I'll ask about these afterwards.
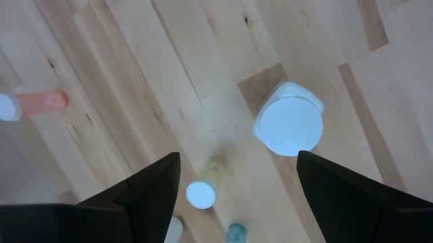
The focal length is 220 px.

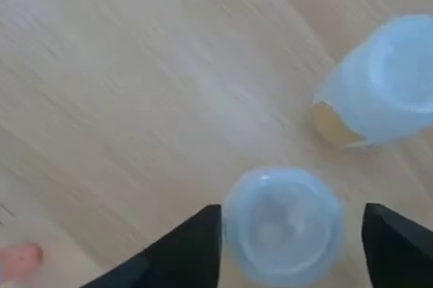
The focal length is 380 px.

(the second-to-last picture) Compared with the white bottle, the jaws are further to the left in the image.
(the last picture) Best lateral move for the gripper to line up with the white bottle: right.
